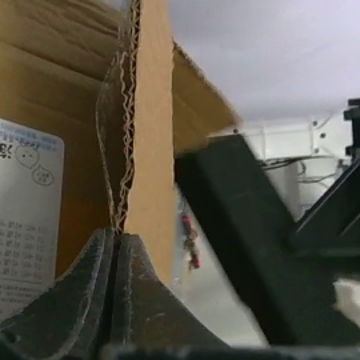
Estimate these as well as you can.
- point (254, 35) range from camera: 93.1 centimeters.
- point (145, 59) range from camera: 17.8 centimeters.
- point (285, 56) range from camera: 95.5 centimeters.
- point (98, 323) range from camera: 8.5 centimeters.
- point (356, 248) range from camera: 32.1 centimeters.
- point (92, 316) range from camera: 8.6 centimeters.
